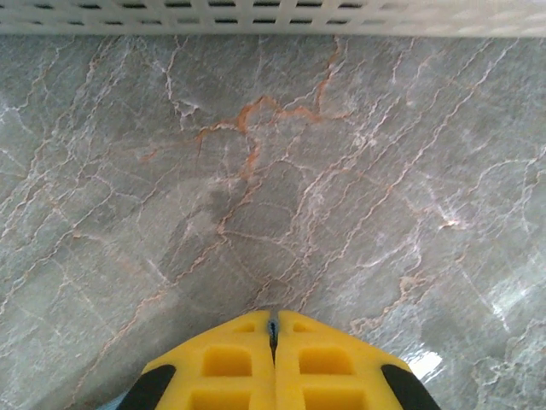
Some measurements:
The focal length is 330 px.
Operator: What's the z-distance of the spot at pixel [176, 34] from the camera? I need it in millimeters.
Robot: approx. 115 mm
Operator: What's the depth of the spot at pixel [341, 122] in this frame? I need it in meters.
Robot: approx. 0.119 m
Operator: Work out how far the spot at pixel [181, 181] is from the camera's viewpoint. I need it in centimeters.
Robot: approx. 11.5 cm
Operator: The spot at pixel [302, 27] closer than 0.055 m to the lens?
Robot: nope
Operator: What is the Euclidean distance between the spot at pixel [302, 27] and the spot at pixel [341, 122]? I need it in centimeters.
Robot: approx. 3.5 cm
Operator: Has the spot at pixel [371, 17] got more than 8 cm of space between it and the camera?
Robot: yep
